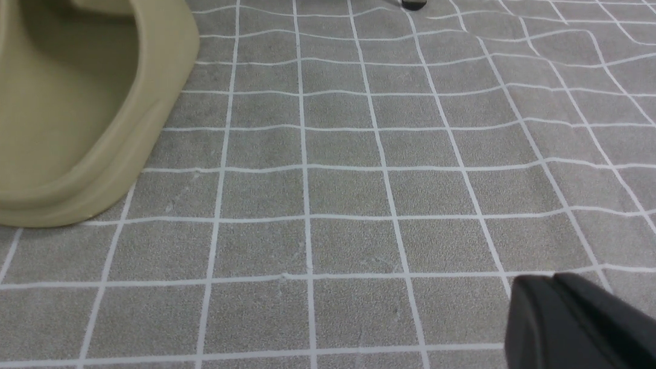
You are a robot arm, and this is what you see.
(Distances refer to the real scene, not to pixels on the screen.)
pixel [214, 99] to pixel [376, 284] straight line - 18.5cm.
depth reading for pixel [376, 284] - 27.3cm.
pixel [214, 99] depth value - 38.1cm.
pixel [365, 72] distance from viewpoint - 41.3cm.
depth at pixel [47, 89] - 34.4cm.
pixel [524, 205] z-depth - 31.7cm.
